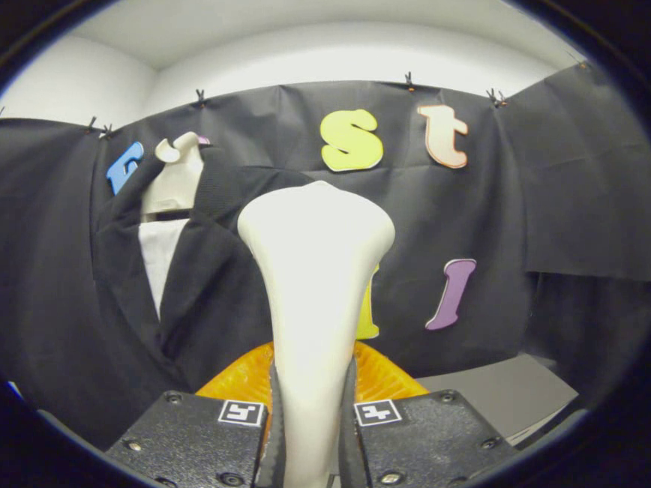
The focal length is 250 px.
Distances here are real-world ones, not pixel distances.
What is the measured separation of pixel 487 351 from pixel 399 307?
48.5 centimetres

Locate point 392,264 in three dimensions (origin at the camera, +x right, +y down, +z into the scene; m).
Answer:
(0.192, 0.066, 0.681)

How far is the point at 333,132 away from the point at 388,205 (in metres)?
0.31

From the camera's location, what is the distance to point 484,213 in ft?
2.29

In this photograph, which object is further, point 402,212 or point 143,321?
point 402,212

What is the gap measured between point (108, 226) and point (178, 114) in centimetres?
80.4

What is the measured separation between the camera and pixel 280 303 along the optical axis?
116 millimetres

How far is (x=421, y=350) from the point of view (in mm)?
741

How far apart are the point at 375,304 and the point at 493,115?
0.94 metres

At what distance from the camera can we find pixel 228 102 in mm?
717

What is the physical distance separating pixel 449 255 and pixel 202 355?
28.19 inches

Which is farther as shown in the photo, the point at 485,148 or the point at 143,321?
the point at 485,148

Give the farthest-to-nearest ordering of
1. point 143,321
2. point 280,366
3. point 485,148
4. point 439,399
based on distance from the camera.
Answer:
point 485,148 > point 143,321 > point 280,366 > point 439,399

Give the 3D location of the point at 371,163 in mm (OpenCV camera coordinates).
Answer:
(139, -274, 689)

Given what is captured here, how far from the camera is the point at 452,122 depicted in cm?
66.2

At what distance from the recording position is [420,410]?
6.0 centimetres

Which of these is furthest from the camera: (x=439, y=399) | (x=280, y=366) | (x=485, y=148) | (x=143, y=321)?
(x=485, y=148)

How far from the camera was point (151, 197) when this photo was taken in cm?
28.6

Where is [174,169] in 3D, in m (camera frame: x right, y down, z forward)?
(-0.215, -0.125, 0.289)

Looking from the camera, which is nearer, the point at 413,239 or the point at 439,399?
the point at 439,399

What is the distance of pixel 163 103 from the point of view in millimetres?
742

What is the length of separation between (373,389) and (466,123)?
37.24 inches

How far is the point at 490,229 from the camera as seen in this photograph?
713 millimetres
